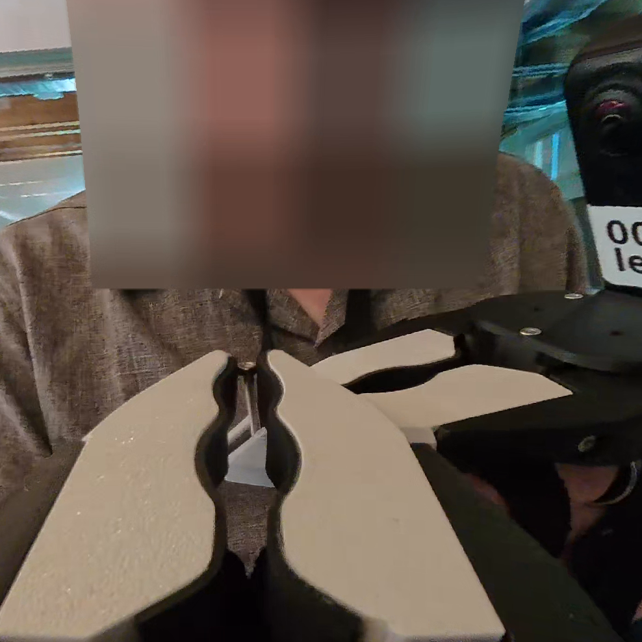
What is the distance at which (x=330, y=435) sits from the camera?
9.6 cm

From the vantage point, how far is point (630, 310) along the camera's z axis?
188mm

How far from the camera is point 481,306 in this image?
0.210 m

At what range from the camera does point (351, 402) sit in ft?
0.352

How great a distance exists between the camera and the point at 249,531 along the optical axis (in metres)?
0.282

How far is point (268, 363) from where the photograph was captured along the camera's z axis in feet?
0.391

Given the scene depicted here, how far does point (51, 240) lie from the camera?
32.4 centimetres

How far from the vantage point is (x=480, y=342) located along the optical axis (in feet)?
0.627
